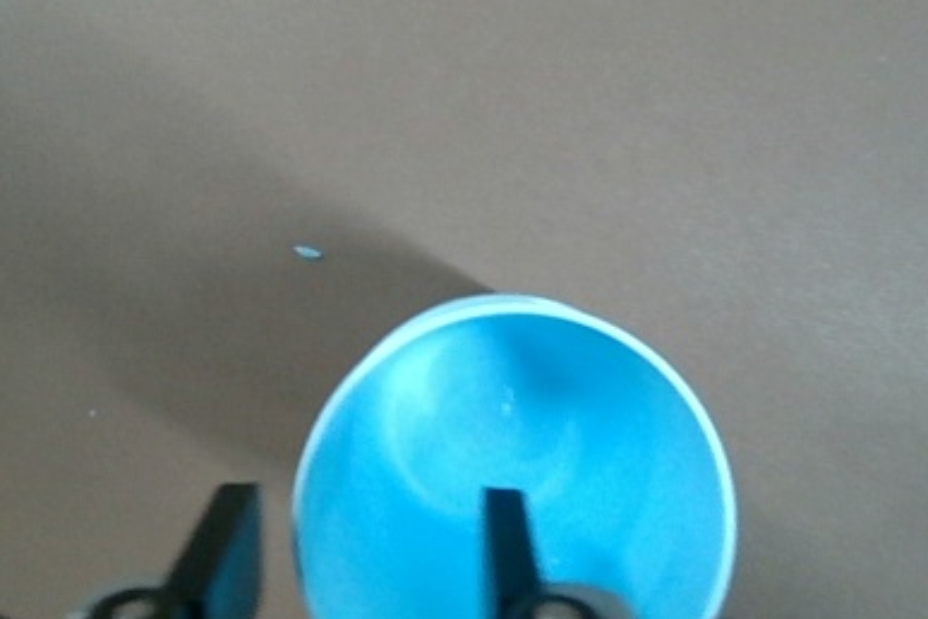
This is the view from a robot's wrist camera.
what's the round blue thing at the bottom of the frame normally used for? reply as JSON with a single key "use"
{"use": "holding drinks"}
tcp to the cup seen at (516, 464) along the approach axis, how far
(in inches)
3.8 inches
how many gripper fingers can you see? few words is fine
two fingers
how much left or right till im lined up with the cup seen at (516, 464)
(in inches)
Right 1.4 inches
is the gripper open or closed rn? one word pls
Open
